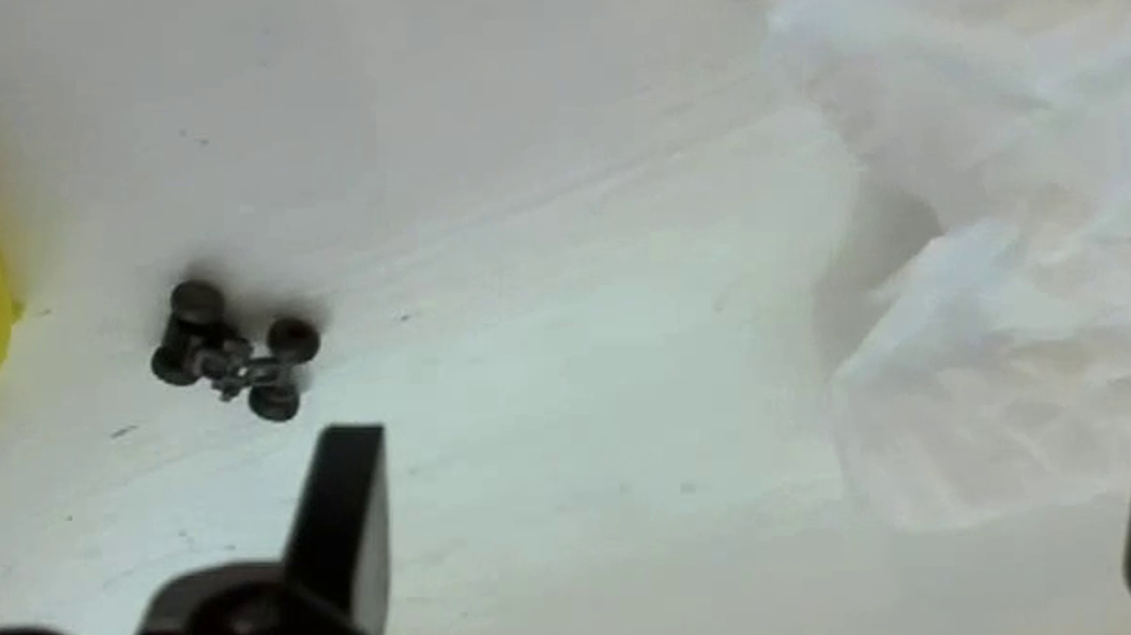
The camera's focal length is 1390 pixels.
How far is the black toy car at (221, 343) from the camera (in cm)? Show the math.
Real size ≈ 3.8 cm
Endpoints: (166, 323), (305, 375)
Size in pixels = √((305 - 166)² + (375 - 323)²) = 148 px
Depth = focal length × real size / size in pixels = 1390 × 3.8 / 148 = 35.7 cm
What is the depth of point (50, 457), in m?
0.385
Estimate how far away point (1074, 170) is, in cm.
32.0
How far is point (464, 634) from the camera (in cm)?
39.6
